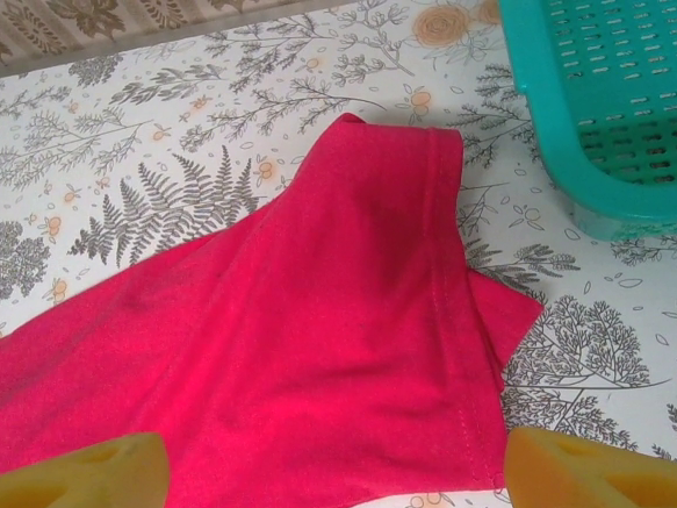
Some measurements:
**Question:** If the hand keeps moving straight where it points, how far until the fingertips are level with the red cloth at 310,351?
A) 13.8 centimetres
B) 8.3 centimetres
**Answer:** A) 13.8 centimetres

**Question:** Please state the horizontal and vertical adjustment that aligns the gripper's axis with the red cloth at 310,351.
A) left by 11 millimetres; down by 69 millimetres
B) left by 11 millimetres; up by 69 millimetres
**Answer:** A) left by 11 millimetres; down by 69 millimetres

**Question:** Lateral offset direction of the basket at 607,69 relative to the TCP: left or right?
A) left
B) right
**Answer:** B) right

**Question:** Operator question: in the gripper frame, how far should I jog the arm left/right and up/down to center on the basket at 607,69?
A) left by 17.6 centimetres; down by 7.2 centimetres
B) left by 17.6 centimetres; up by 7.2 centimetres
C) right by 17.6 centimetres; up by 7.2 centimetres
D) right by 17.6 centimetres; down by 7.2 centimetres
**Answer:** C) right by 17.6 centimetres; up by 7.2 centimetres

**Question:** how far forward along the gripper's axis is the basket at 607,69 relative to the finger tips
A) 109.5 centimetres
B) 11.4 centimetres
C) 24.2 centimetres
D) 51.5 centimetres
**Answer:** C) 24.2 centimetres

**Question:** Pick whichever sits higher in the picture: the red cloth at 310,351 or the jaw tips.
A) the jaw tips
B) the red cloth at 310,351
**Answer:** B) the red cloth at 310,351

